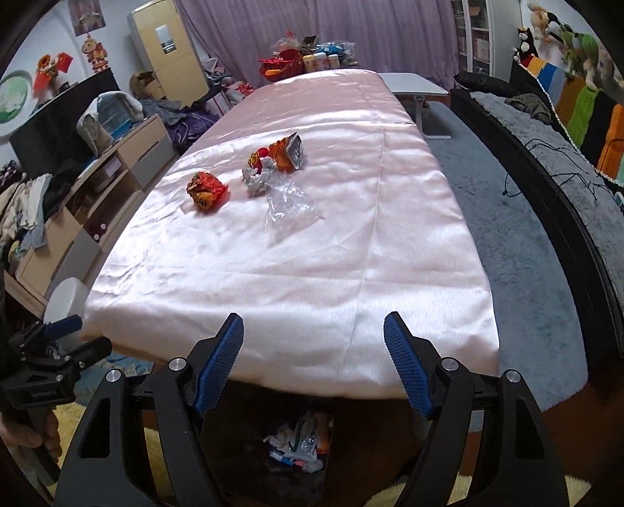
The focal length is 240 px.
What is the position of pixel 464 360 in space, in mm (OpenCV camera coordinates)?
(106, 72, 130)

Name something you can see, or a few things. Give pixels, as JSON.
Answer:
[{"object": "grey throw", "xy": [546, 164]}, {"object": "clear plastic wrapper", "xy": [287, 203]}]

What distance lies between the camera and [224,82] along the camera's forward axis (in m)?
1.811

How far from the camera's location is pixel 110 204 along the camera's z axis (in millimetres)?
1236

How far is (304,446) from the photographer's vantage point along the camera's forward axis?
1.224 ft

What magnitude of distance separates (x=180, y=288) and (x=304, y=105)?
0.523 m

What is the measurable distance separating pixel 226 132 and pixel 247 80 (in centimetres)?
215.0

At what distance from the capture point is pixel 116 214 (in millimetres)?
1186

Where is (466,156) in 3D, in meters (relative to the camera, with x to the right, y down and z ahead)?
(0.731, -0.470, 0.886)

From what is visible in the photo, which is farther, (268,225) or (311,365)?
(268,225)

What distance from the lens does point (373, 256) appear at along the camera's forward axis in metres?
0.201

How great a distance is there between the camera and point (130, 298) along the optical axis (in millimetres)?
237

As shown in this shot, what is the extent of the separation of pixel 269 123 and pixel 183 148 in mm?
1537

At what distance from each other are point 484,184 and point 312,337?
97.4 cm

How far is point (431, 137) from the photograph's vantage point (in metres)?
1.034

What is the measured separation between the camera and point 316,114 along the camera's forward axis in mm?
445

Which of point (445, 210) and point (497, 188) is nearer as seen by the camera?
point (445, 210)

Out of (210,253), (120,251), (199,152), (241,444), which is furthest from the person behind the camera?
(199,152)
